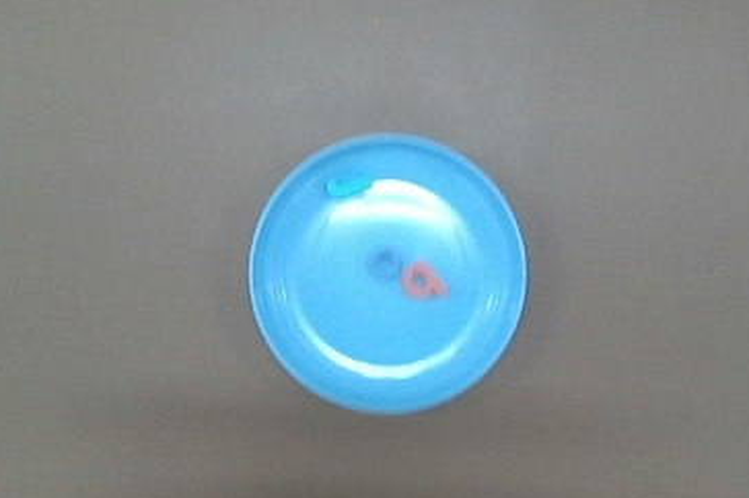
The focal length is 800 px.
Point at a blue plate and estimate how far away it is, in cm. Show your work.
Position in the image: (387, 268)
Edge pixels: (387, 134), (387, 412)
Size in the image = 412 - 134 = 278 px
Physical size ≈ 20.0 cm
Depth = focal length × physical size / size in the image = 800 × 20.0 / 278 = 57.6 cm
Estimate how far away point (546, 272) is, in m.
0.595
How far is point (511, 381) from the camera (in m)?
0.602
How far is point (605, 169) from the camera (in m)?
0.589
